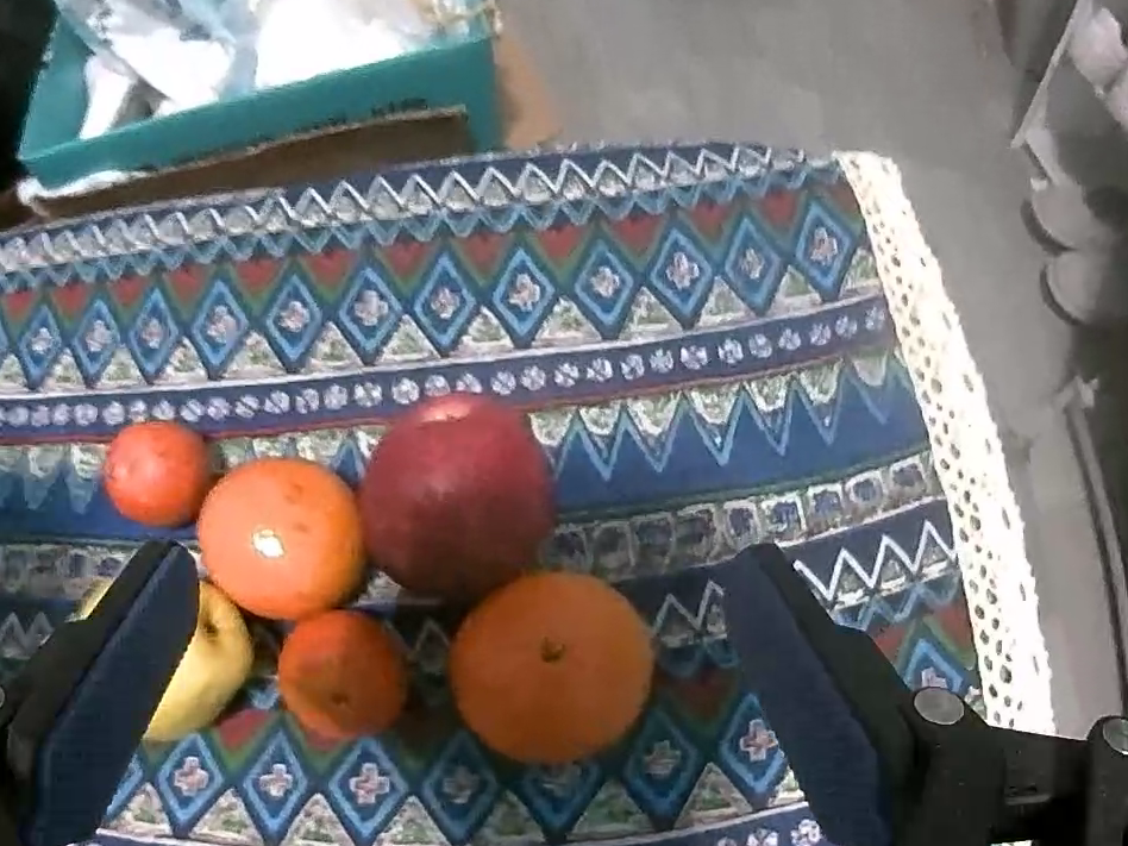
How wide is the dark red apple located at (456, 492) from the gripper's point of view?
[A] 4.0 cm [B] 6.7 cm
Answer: [B] 6.7 cm
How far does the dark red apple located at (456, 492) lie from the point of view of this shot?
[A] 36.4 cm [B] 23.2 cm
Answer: [B] 23.2 cm
